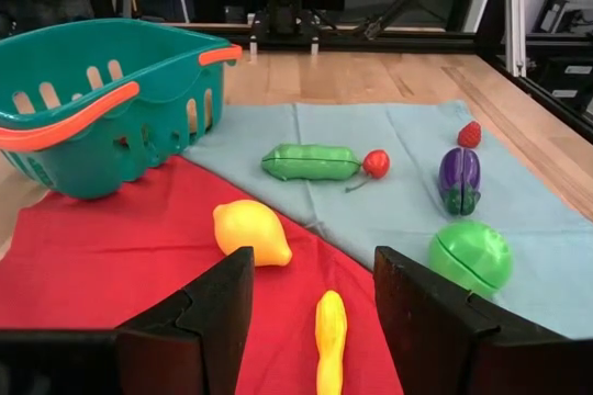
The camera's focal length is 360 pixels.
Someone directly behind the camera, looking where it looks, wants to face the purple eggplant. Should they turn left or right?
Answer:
right
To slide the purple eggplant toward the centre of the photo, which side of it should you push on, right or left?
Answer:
right
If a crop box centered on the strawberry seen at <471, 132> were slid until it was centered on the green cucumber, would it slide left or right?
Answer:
left
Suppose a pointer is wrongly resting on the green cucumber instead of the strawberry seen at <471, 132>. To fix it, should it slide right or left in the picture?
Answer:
right
